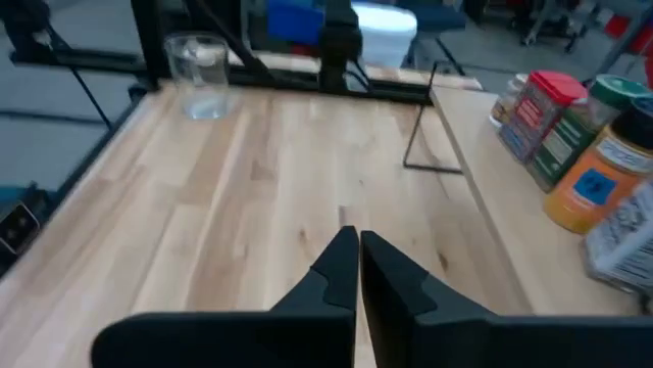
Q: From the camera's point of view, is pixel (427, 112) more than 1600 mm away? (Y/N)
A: N
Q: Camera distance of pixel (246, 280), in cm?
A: 38.2 cm
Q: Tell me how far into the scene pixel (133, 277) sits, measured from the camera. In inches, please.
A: 14.4 in
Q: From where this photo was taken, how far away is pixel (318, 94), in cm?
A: 72.8 cm
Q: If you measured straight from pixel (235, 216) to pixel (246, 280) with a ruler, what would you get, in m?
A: 0.102 m
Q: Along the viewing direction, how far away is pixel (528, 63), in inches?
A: 133.6 in
